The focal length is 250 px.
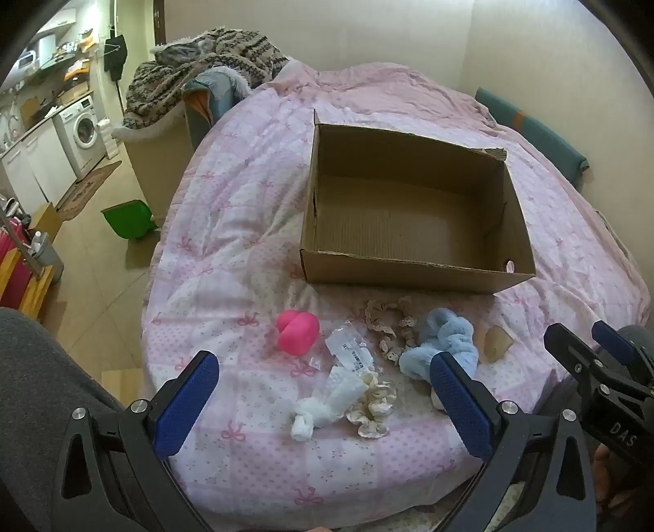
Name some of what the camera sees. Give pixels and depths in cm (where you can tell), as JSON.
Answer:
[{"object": "white cloth", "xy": [323, 409], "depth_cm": 19.2}, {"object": "bed", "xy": [245, 197], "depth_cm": 38.3}, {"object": "box", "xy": [413, 213], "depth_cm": 35.6}, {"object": "plastic bag", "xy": [348, 348], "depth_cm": 25.1}, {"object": "lace scrunchie", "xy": [390, 327]}, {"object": "pink ball", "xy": [296, 332], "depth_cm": 22.9}]

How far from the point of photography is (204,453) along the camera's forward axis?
0.173 meters

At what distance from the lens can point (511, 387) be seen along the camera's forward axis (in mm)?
205

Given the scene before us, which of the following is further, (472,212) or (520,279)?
(472,212)

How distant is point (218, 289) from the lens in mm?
286

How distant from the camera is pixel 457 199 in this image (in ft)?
1.204

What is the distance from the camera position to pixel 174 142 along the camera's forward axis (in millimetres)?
602

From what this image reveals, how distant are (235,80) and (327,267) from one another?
64.6 cm

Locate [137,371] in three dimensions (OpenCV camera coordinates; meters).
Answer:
(-0.506, 0.253, 0.510)

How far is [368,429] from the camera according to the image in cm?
19.0

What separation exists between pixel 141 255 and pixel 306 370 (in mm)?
1083

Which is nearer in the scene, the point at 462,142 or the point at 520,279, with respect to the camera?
the point at 520,279

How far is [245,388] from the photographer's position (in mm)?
220

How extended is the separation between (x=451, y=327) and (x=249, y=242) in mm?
279

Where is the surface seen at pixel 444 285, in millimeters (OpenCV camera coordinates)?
(146, 9, 281)

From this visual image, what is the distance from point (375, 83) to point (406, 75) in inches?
9.05

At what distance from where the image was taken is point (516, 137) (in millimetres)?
780
